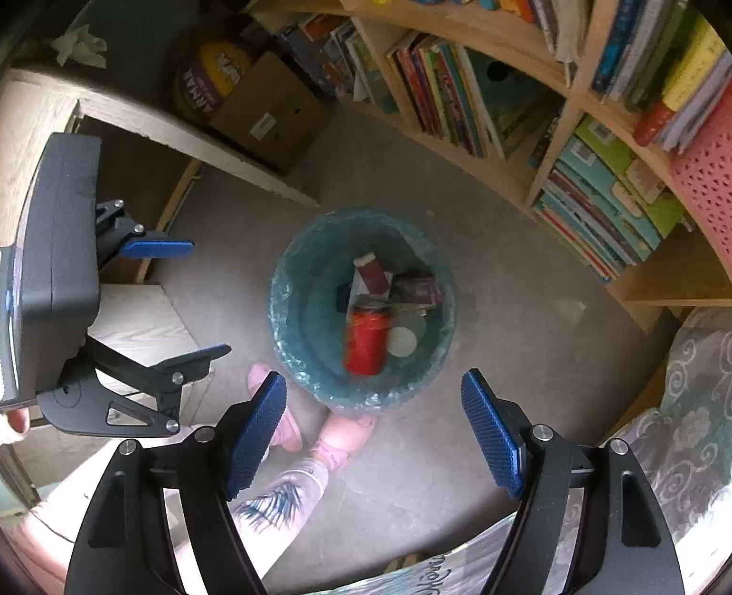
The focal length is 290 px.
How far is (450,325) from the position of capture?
1.044 feet

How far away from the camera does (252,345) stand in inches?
28.09

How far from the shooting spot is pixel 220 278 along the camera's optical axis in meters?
0.742

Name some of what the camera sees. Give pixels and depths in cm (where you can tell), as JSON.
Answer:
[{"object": "teal liner", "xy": [294, 287], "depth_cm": 38.0}, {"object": "red can", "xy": [367, 342], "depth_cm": 42.3}, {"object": "white round lid", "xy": [401, 342], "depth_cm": 45.9}, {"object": "pink carton", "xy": [372, 274]}, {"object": "purple box", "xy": [417, 292], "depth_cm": 45.6}, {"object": "cardboard box", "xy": [270, 111], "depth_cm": 48.6}]

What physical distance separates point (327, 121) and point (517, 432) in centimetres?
74.4

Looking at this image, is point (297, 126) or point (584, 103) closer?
point (584, 103)

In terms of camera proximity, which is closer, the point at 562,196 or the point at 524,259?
the point at 562,196

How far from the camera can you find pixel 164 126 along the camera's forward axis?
0.245 meters

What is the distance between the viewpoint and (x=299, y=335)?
40.2 centimetres

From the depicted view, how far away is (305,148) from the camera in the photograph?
0.643 m

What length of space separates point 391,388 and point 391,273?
191 mm

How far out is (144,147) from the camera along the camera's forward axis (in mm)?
533

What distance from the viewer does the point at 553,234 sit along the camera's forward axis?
477mm

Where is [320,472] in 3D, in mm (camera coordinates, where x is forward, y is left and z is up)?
(471, 87, -325)

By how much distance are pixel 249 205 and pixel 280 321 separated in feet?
1.547

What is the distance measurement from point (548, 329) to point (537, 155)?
0.346m

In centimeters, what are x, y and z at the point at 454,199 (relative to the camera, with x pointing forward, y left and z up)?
(54.7, -17.7, 19.9)

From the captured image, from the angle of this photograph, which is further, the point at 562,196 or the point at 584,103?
the point at 562,196
